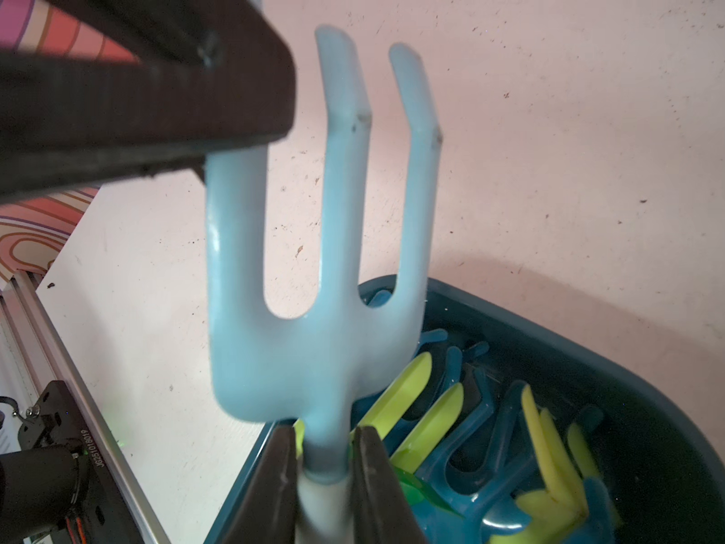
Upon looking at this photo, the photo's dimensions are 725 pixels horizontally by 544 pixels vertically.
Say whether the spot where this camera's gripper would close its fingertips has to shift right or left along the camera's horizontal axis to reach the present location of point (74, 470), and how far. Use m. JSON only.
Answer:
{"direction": "left", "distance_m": 0.247}

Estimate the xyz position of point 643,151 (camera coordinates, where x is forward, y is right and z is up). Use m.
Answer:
(0.207, 0.172, 0.070)

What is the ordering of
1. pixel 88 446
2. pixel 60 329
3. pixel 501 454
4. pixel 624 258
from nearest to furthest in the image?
pixel 501 454
pixel 624 258
pixel 88 446
pixel 60 329

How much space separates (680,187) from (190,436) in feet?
1.225

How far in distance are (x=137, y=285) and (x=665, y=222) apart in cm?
43.1

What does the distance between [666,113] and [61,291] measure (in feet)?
1.925

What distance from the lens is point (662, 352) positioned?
0.580 feet

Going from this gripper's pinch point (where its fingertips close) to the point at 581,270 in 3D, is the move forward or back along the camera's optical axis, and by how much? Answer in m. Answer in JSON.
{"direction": "forward", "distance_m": 0.102}

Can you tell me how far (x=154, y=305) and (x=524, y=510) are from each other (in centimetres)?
32.5

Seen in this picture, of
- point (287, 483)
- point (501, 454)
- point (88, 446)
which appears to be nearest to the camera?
point (287, 483)

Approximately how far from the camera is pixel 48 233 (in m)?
0.400

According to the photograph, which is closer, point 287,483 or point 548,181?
point 287,483

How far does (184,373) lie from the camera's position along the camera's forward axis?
0.258 m

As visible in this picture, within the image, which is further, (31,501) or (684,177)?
(31,501)

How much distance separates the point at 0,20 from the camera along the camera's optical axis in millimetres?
319

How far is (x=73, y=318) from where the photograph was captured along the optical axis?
0.321m

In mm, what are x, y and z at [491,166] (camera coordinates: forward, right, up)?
(231, 92, 72)

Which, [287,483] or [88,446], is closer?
[287,483]

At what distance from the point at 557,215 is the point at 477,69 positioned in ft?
0.437

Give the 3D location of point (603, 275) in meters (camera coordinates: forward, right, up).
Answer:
(0.193, 0.139, -0.002)

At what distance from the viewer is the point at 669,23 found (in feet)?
0.741

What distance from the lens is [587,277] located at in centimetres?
19.5

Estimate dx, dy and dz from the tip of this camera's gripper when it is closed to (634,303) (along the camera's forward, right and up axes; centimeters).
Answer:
(9.1, 15.9, 3.4)

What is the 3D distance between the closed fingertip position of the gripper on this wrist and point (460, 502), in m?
0.094

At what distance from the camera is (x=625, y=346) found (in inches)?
7.15

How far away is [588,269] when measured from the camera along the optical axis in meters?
0.196

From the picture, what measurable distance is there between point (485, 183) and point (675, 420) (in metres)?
0.155
